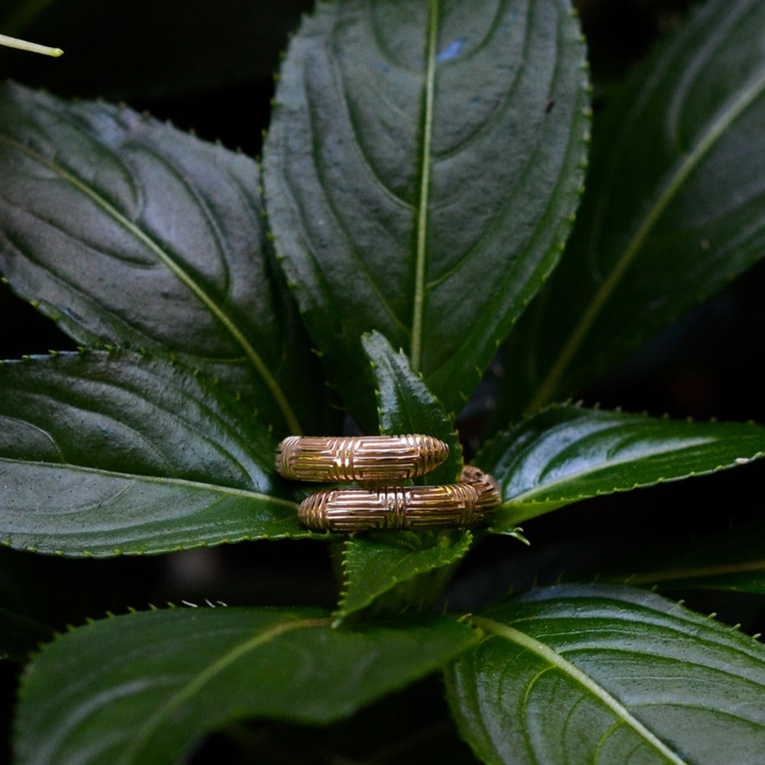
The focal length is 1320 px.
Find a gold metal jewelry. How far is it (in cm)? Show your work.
Position in the image: (402, 506)
Edges: (298, 514), (499, 496)
Apparent size = sqrt((499 - 298)**2 + (514 - 496)**2) = 202 px
Real size ~ 2.1 cm
Depth = focal length * real size / apparent size = 1320 * 2.1 / 202 = 13.7 cm
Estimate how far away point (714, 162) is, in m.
0.18
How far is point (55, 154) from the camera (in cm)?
16.0
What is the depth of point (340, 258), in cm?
15.6
